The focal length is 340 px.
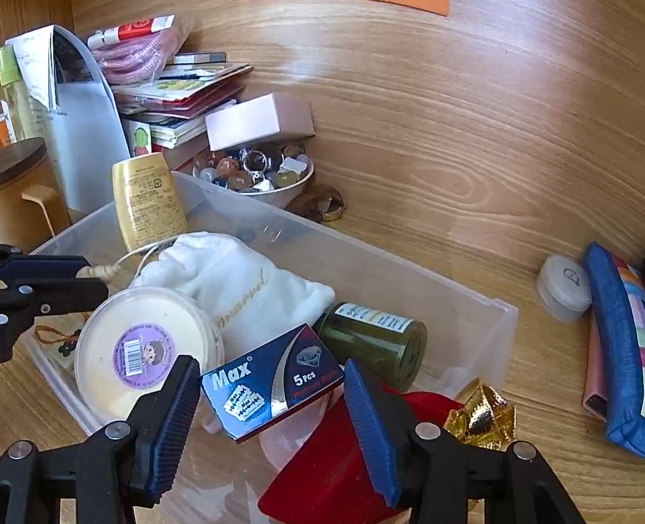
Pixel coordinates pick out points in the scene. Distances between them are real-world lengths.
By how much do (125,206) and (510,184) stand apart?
1.039ft

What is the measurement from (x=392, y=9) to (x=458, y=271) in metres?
0.238

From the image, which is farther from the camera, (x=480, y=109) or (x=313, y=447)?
(x=480, y=109)

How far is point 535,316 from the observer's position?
0.264 meters

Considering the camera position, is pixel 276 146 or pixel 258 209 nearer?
pixel 258 209

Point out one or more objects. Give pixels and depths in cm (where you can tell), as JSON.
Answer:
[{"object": "blue pencil case", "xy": [630, 356]}, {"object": "small white jar", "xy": [564, 287], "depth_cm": 25.8}, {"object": "green jar", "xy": [372, 342], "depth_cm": 17.0}, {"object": "red velvet pouch", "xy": [331, 489], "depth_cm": 9.7}]

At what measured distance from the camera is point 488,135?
0.262 m

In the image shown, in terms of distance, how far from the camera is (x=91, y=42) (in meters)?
0.230

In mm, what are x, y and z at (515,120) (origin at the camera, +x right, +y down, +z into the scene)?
(171, -121, 244)

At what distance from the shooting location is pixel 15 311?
99 mm

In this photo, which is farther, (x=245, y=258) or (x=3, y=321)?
(x=245, y=258)

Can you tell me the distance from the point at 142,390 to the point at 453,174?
29.6cm

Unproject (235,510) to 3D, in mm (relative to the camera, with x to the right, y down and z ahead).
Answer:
(-40, 126, 136)

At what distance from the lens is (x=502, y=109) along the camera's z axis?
9.59 inches

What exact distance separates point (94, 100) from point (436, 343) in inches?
12.66

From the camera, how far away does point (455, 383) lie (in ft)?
0.593

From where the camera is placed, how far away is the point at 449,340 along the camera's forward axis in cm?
19.3

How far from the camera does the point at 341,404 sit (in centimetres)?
13.2
